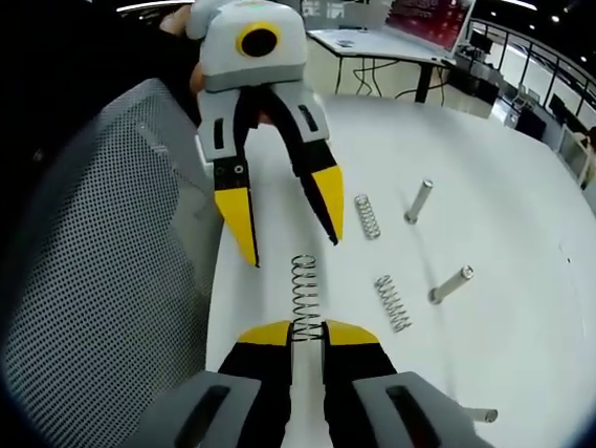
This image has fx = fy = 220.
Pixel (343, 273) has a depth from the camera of 200 mm.
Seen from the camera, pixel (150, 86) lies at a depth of 163 mm.
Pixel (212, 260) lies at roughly 262 mm from the camera.
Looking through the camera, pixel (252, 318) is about 177 mm away.
